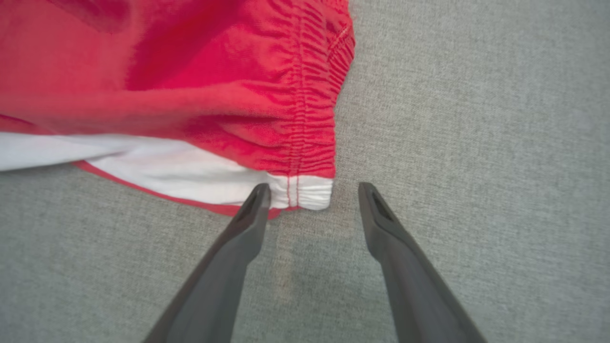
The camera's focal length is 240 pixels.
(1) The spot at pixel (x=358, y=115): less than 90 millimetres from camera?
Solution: no
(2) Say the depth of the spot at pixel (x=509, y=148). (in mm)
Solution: 123
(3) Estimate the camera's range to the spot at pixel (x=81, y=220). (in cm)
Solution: 12.1
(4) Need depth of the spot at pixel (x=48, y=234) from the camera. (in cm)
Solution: 12.2
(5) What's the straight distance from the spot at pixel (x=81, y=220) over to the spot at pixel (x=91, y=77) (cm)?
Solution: 7.5
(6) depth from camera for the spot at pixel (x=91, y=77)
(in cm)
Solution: 11.0
